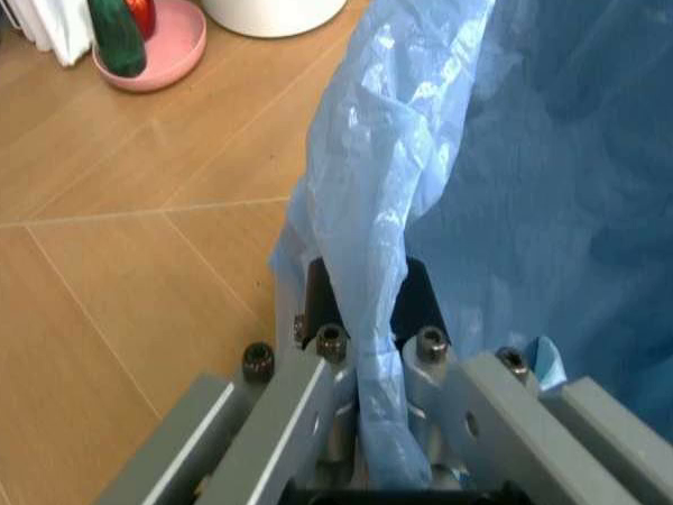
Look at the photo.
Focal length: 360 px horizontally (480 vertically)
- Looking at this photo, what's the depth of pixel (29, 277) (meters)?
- 0.480 meters.
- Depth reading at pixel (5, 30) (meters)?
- 0.707 meters.
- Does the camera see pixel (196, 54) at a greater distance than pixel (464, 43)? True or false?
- True.
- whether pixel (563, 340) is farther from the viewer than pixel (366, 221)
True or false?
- True.
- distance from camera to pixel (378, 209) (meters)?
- 0.090 meters.
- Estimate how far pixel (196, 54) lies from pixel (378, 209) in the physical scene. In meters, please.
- 0.684 meters.
